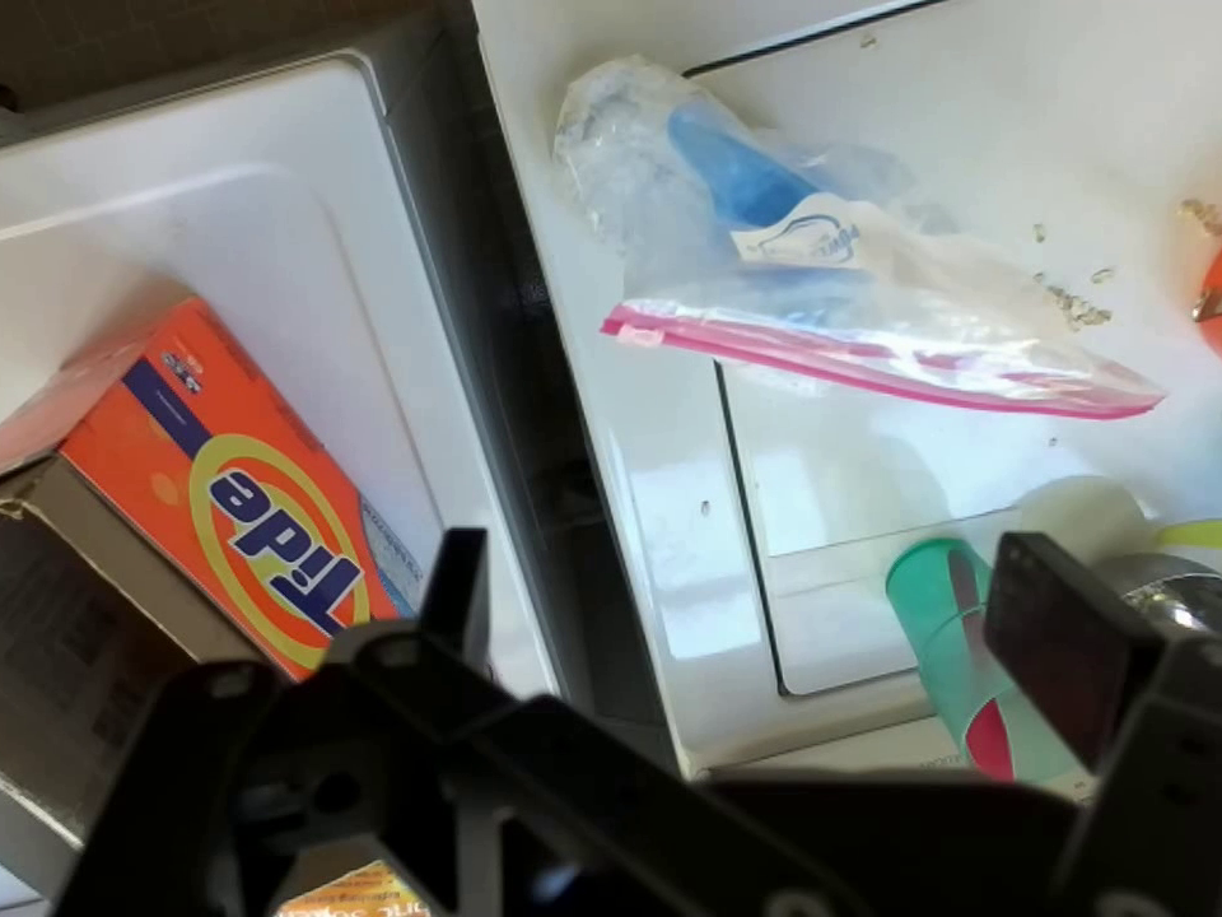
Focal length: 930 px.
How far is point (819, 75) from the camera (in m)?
0.48
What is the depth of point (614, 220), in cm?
50.8
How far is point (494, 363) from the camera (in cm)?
63.0
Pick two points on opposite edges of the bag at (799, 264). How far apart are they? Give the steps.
Real span ≈ 29.6 cm
Edges: (566, 174), (1157, 403)
Span in the image = √((1157 - 566)² + (403 - 174)²) = 634 px
